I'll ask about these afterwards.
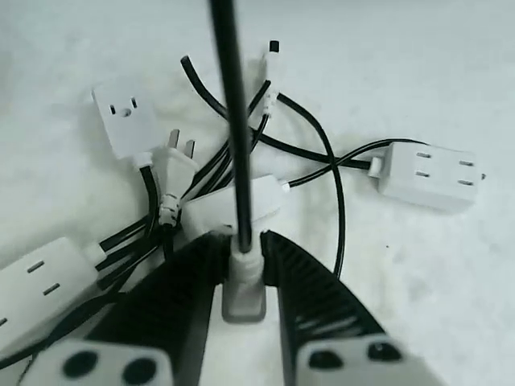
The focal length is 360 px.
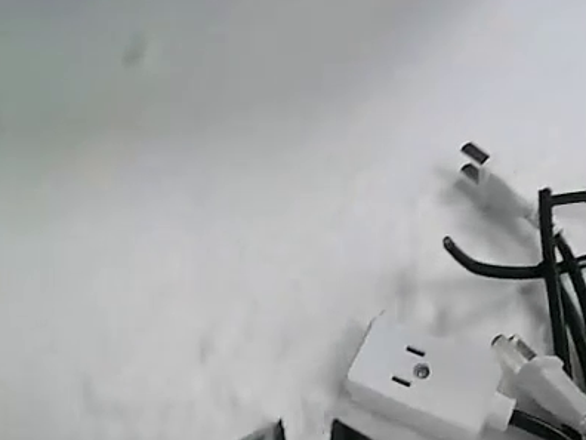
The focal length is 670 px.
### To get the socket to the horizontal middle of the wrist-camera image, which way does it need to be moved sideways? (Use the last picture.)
Left

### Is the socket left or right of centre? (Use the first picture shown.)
Left

